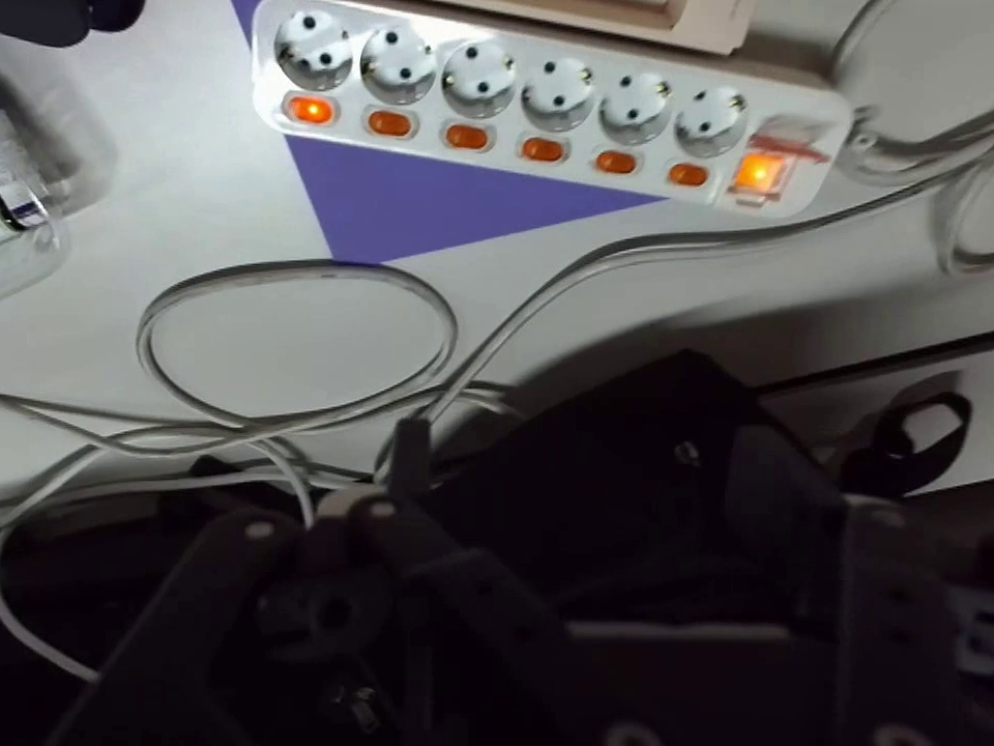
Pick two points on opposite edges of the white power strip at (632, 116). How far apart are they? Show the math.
True span ~ 31.1 cm
Edges: (254, 50), (838, 152)
Span in the image = sqrt((838 - 254)**2 + (152 - 50)**2) = 593 px
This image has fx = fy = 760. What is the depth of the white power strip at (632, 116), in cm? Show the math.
Depth = focal length * true span / span in the image = 760 * 31.1 / 593 = 39.9 cm
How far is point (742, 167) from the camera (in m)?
0.42
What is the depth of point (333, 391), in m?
0.57
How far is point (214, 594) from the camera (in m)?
0.10
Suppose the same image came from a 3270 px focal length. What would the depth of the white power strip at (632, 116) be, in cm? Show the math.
Depth = focal length * true span / span in the image = 3270 * 31.1 / 593 = 171.5 cm
